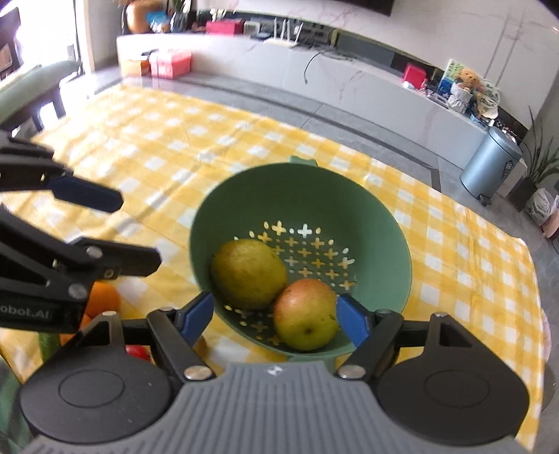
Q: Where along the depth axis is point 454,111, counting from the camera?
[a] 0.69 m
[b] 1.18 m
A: b
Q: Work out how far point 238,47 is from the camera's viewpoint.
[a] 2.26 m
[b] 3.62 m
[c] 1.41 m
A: c
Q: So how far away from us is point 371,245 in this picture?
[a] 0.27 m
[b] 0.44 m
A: a
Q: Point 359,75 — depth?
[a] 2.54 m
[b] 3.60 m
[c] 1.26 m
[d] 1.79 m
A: c
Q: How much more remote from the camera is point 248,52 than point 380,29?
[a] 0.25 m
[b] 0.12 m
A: a
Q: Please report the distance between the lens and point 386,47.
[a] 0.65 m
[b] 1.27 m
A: b
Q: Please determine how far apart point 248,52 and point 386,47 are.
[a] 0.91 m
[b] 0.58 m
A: a
